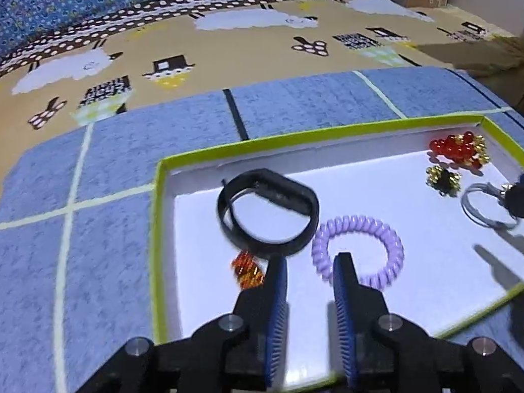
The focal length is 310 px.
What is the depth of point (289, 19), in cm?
79.5
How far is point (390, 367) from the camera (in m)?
0.065
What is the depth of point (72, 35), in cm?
75.8
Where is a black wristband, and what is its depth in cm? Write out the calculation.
Location: (275, 187)
Opposite edges: (219, 193), (313, 235)
Apparent size = √((313 − 219)² + (235 − 193)²) = 103 px
Real size ≈ 6.2 cm
Depth = focal length × real size ÷ apparent size = 310 × 6.2 ÷ 103 = 18.7 cm
